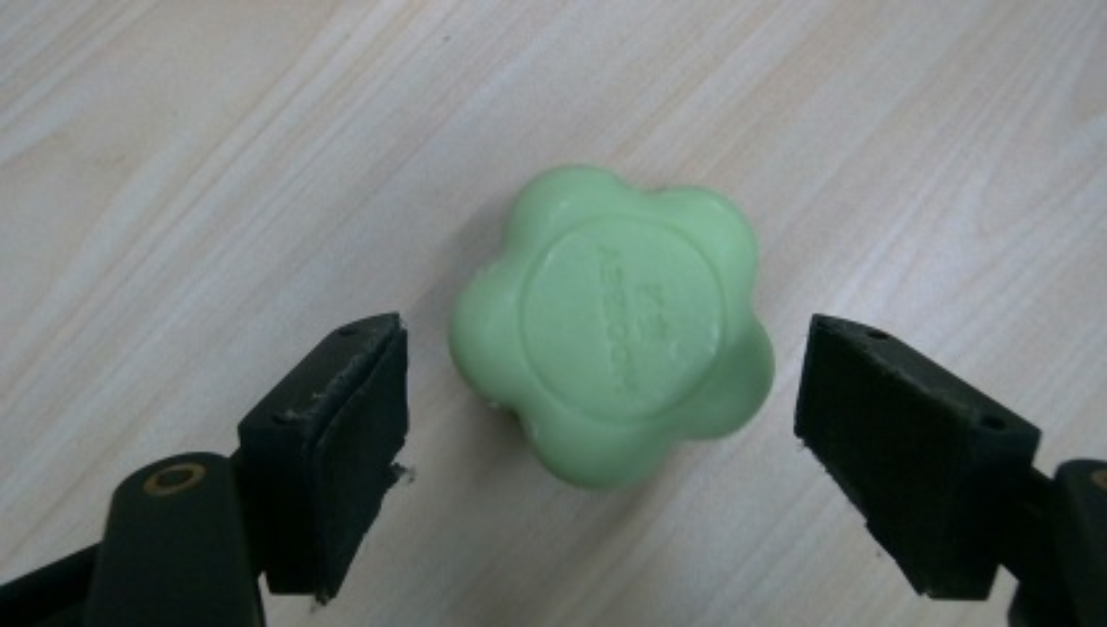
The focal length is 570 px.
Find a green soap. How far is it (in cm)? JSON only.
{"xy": [609, 340], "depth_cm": 10.5}
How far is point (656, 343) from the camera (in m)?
0.105
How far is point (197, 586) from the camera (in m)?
0.049
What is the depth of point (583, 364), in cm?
10.5
